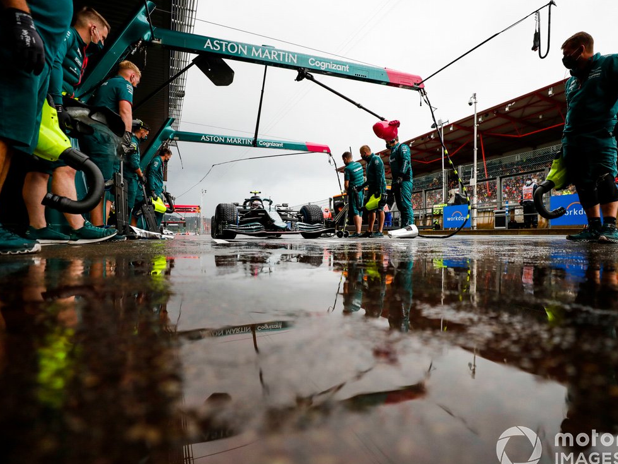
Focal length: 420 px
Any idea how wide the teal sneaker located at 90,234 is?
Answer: 11 cm
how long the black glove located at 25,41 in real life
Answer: 22 cm
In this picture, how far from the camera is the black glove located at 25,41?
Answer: 131 cm
